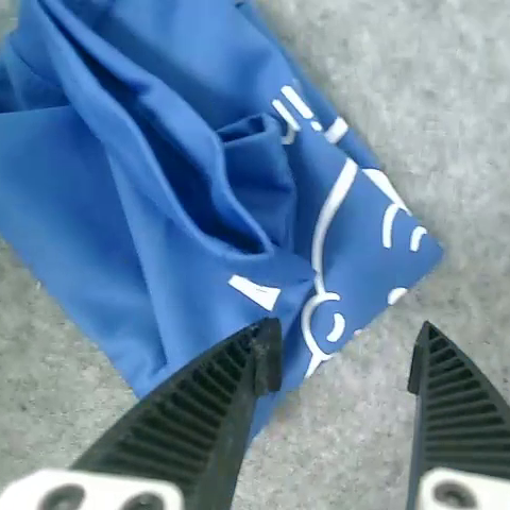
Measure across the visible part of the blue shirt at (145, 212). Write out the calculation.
Actual size ≈ 12.4 cm
Edges: (50, 292), (306, 79)
Size in the image = √((306 − 50)² + (292 − 79)²) = 333 px
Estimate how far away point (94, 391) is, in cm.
20.6
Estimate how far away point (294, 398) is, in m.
0.21
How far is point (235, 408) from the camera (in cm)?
9.9
